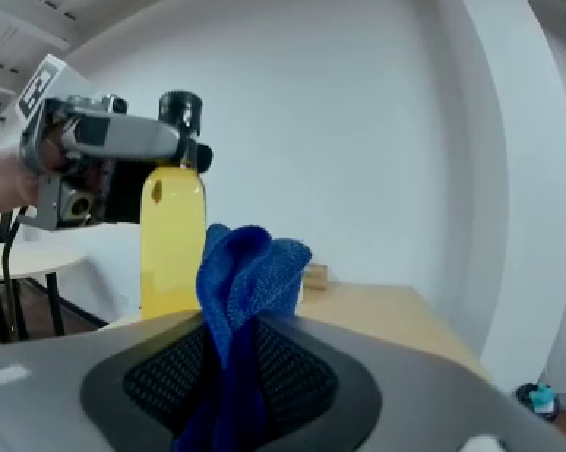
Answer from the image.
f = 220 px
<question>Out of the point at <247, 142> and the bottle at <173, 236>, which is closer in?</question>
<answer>The closer one is the bottle at <173, 236>.</answer>
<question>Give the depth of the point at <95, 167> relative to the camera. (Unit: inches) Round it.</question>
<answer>6 inches.</answer>
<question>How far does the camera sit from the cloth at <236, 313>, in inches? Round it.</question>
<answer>4 inches, roughly.</answer>
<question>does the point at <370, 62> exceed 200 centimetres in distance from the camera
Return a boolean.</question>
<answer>false</answer>
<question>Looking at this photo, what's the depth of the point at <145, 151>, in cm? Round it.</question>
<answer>The depth is 11 centimetres.</answer>
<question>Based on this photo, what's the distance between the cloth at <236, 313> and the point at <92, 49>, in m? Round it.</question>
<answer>Around 2.53 metres.</answer>
